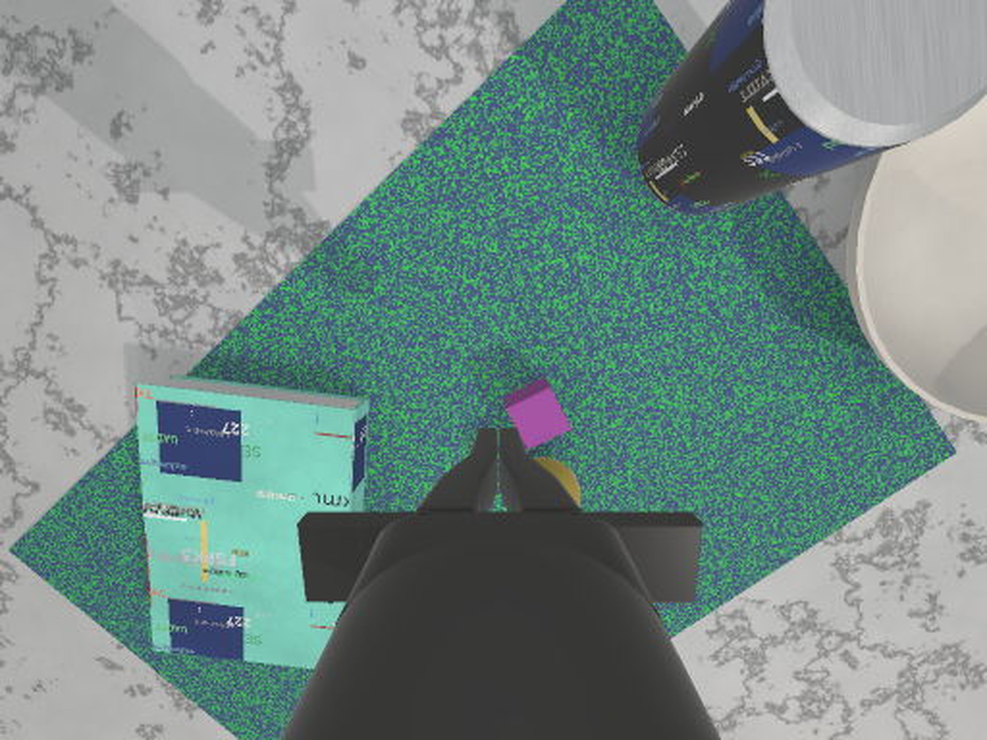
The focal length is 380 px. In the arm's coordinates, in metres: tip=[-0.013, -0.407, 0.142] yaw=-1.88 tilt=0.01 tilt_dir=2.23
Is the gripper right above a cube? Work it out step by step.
Cube: pixel (536, 413)
Where the gripper would land: (498, 393)
Gap right in the image: about 0.021 m
Gap up in the image: about -0.005 m
Image right, in the arm's axes = (cos(yaw), sin(yaw)) = (cos(-1.88), sin(-1.88)) = (-0.304, -0.953)
Image up, in the arm's axes = (-sin(yaw), cos(yaw)) = (0.953, -0.304)
Move = gap right * image right + gap up * image up = 0.021 * (-0.304, -0.953) + (-0.005) * (0.953, -0.304) = (-0.011, -0.018) m
New position = tip + move = (-0.013, -0.407) + (-0.011, -0.018) = (-0.024, -0.425) m
Distance to move = sqrt((-0.011)^2 + (-0.018)^2) = 0.021 m
Lined up (within 0.02 m)? 0.021 >= 0.02, so no
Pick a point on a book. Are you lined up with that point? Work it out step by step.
Book: pixel (241, 511)
Where the gripper would land: (498, 393)
Gap right in the image: about -0.156 m
Gap up in the image: about -0.067 m
Image right, in the arm's axes = (cos(yaw), sin(yaw)) = (cos(-1.88), sin(-1.88)) = (-0.304, -0.953)
Image up, in the arm's axes = (-sin(yaw), cos(yaw)) = (0.953, -0.304)
Move = gap right * image right + gap up * image up = -0.156 * (-0.304, -0.953) + (-0.067) * (0.953, -0.304) = (-0.016, 0.169) m
New position = tip + move = (-0.013, -0.407) + (-0.016, 0.169) = (-0.029, -0.238) m
Distance to move = sqrt((-0.016)^2 + 0.169^2) = 0.170 m
Lined up (within 0.02 m)? 0.170 >= 0.02, so no
